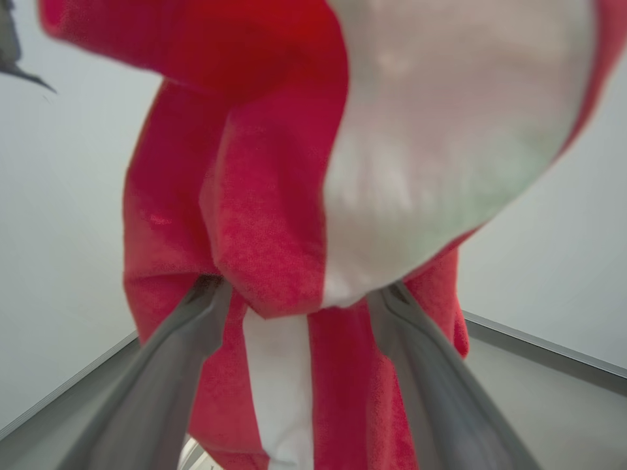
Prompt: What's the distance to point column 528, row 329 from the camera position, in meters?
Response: 0.609 m

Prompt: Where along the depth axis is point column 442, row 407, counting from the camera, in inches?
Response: 2.5 in

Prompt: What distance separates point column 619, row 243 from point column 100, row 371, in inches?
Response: 36.1 in

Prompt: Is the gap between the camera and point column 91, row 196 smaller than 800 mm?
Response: Yep

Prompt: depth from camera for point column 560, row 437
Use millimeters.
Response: 539 mm

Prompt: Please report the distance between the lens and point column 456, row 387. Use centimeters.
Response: 6.5 cm

